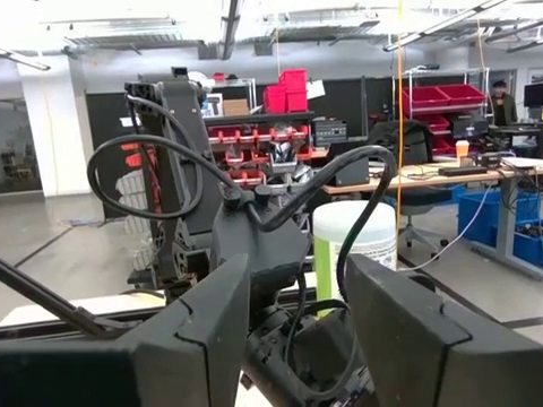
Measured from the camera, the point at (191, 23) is 461.0 cm away.
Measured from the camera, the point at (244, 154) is 221.7 cm away.
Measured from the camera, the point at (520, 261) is 267.9 cm away.
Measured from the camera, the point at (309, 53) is 529.4 cm away.
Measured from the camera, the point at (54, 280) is 293.8 cm away.
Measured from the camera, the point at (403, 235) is 329.7 cm away.
